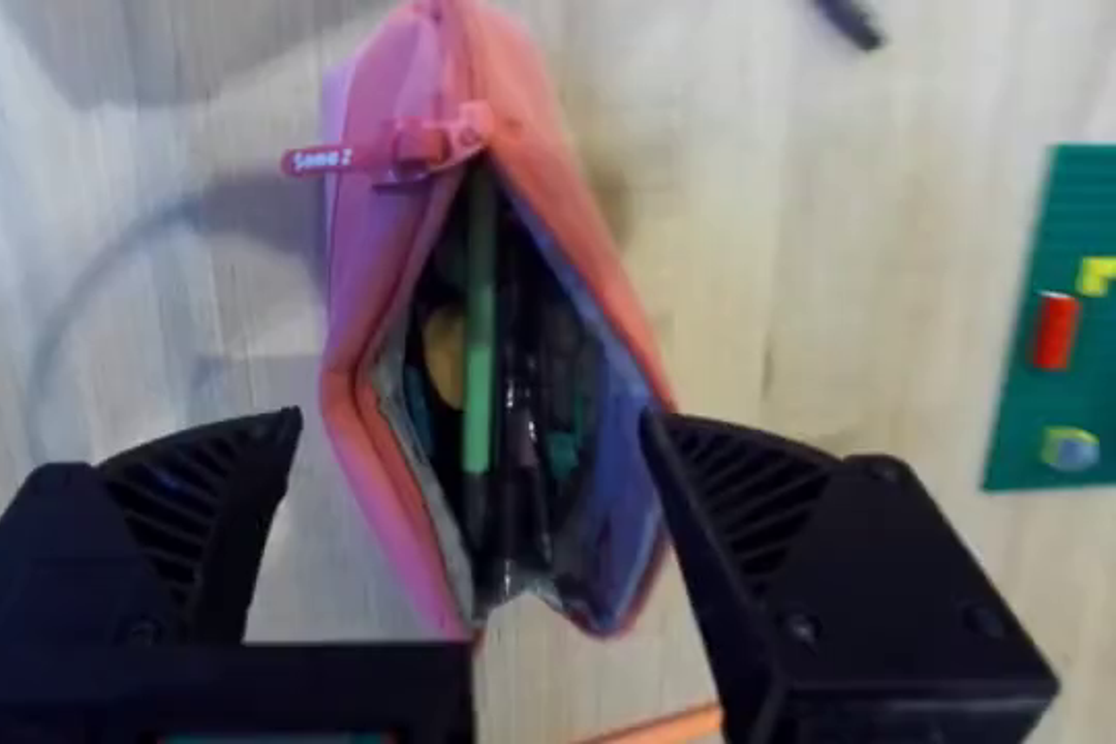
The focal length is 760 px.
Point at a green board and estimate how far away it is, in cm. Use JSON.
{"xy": [1048, 224], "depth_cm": 32.7}
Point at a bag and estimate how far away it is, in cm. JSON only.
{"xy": [476, 352], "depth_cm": 26.4}
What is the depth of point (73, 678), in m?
0.100
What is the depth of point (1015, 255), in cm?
33.2
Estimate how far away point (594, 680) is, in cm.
36.0
